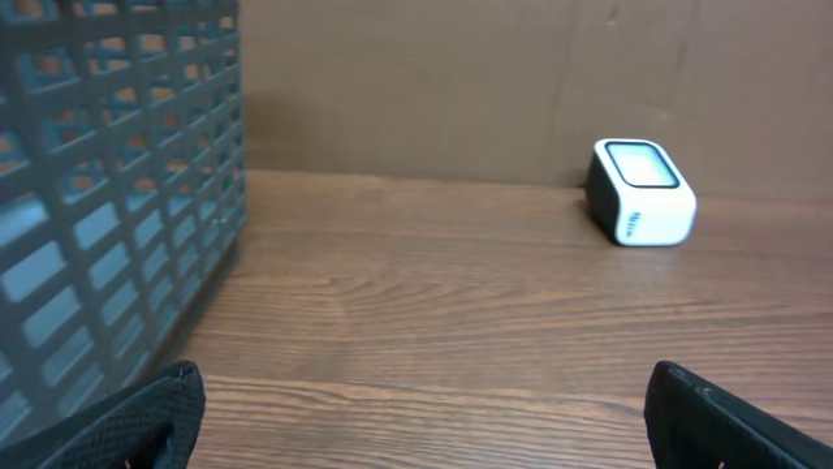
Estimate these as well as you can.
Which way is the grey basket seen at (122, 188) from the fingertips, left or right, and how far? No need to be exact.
From here, 0.15 meters to the left.
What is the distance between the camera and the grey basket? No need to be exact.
Its depth is about 0.21 meters.
